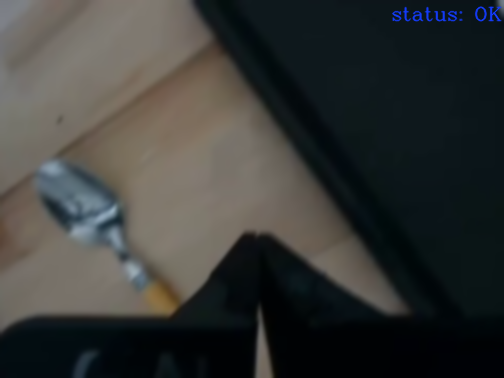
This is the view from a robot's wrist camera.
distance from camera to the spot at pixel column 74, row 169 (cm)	20.3
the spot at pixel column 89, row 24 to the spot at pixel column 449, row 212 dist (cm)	23.4
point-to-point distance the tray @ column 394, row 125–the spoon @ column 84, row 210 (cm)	18.4
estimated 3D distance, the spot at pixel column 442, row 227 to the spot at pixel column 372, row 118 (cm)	6.9
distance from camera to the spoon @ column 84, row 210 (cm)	19.9
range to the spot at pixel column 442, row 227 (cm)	18.5
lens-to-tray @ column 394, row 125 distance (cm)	18.6
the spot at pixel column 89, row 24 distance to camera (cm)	20.2
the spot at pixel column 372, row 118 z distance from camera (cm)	18.7
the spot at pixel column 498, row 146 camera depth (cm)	18.2
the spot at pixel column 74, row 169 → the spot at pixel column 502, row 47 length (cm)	24.5
